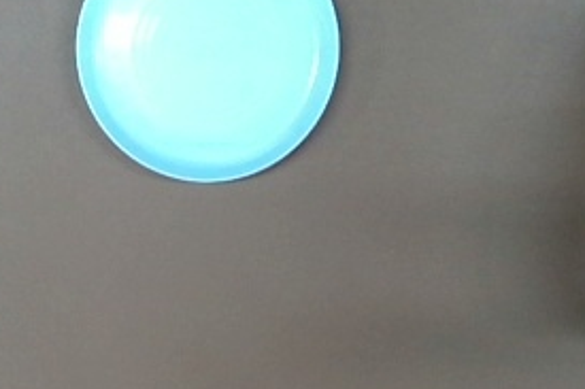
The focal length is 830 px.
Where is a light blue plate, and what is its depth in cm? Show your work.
Position in the image: (209, 22)
Edges: (77, 47), (339, 47)
Apparent size = 339 - 77 = 262 px
Real size ≈ 18.3 cm
Distance = focal length × real size / apparent size = 830 × 18.3 / 262 = 58.0 cm
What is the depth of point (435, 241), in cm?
61.2
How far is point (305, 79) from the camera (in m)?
0.584
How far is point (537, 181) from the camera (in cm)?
60.0
